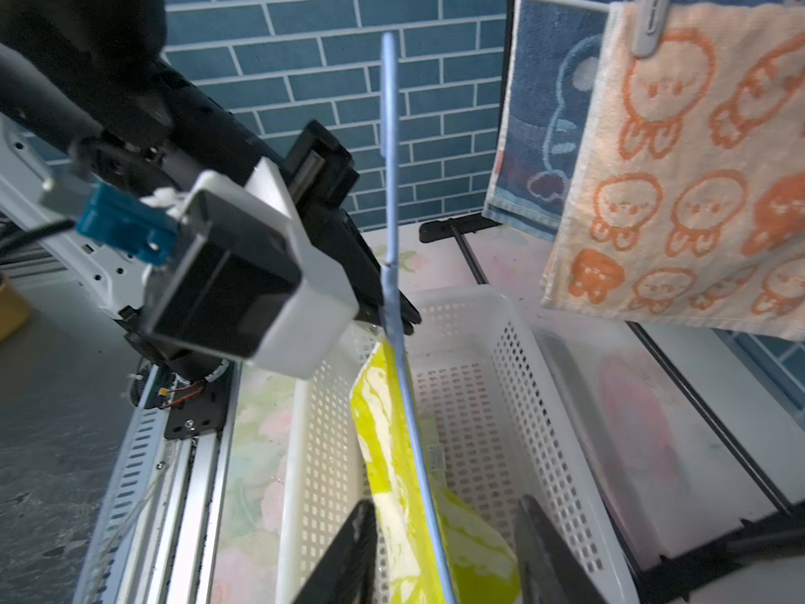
### Is the basket at [480, 375] found on the right side of the jaws from the camera's view? True or false?
True

### Is the yellow towel at [744, 191] found on the right side of the jaws from the camera's view? True or false?
True

### Is the white clothespin at [646, 26] found on the right side of the jaws from the camera's view? True or false?
True

### Given the gripper's current pointing direction, how far ahead of the fingertips is the yellow towel at [744, 191]? Round it.
Around 20 cm

### Per the end effector's camera, does it need to go up or down to point at the yellow towel at [744, 191]?
Up

